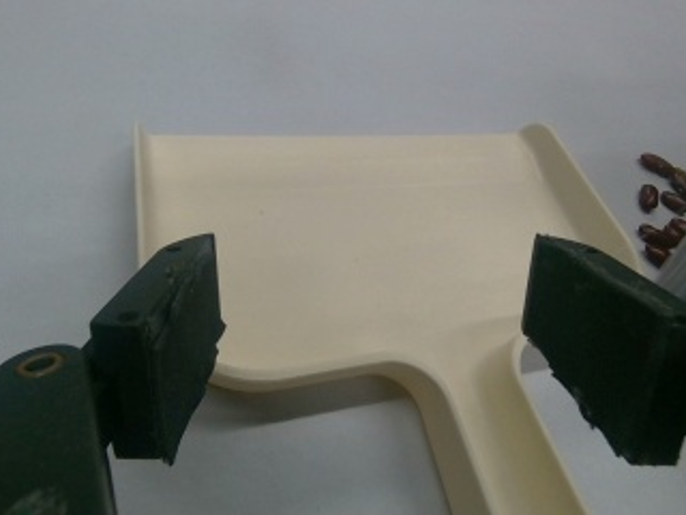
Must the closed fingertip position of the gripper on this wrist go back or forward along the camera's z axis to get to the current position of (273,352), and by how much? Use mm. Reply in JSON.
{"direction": "forward", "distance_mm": 28}

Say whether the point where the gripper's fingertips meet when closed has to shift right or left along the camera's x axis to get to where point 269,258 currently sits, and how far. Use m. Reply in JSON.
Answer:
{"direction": "left", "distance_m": 0.031}

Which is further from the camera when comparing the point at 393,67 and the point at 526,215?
the point at 393,67

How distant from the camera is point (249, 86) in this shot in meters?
0.205

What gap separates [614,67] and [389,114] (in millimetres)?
178

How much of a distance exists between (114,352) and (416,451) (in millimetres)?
98

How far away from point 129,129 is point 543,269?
0.155 m

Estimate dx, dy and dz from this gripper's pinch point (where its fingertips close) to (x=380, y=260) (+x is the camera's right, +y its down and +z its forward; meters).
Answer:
(0.008, -0.001, 0.057)

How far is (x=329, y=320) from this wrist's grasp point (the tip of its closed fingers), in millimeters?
44

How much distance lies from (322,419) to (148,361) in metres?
0.078

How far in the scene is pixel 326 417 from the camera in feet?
0.438

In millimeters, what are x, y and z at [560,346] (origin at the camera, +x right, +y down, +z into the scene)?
(41, 17, 90)

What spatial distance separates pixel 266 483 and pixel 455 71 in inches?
8.69

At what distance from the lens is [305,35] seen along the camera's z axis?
9.34 inches

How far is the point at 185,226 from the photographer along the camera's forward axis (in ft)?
0.516

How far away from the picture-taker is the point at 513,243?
19.0 centimetres

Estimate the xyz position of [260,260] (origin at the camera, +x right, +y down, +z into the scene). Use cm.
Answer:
(-2.8, 0.1, 15.7)

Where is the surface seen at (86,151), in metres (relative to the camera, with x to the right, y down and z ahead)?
(-0.093, -0.039, 0.165)

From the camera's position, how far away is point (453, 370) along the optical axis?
15.2 centimetres

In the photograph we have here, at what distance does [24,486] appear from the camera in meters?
0.044

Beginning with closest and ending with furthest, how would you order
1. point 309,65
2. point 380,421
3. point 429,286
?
point 380,421 → point 429,286 → point 309,65

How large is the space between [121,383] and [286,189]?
0.393 feet

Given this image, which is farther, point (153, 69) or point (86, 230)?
point (153, 69)

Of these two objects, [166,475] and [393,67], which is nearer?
[166,475]

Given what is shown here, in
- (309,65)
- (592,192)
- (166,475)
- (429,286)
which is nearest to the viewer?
(166,475)

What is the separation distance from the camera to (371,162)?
0.644 feet

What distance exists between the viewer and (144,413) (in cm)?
6.6
